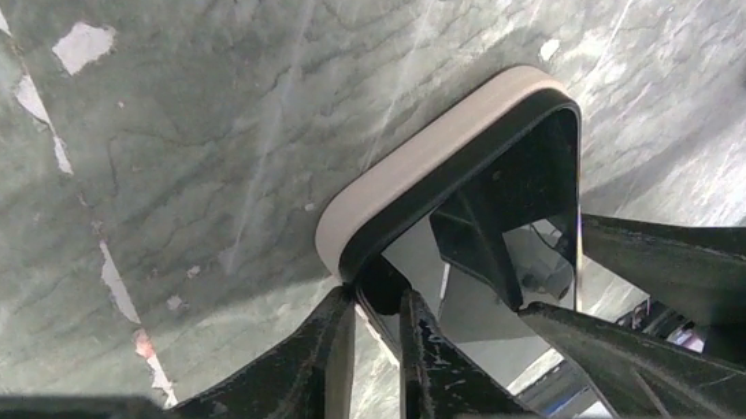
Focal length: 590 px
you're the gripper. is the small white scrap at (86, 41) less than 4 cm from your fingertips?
no

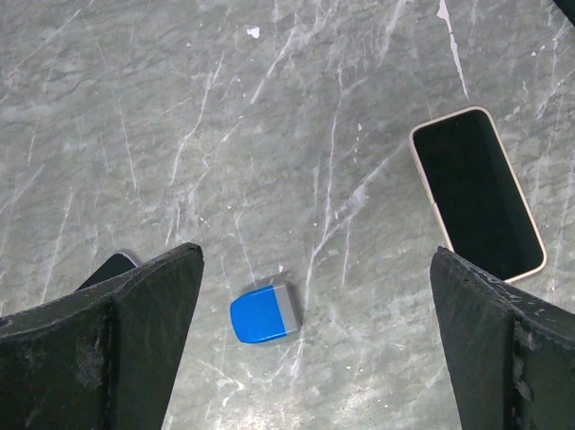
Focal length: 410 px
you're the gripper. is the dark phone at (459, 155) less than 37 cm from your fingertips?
yes

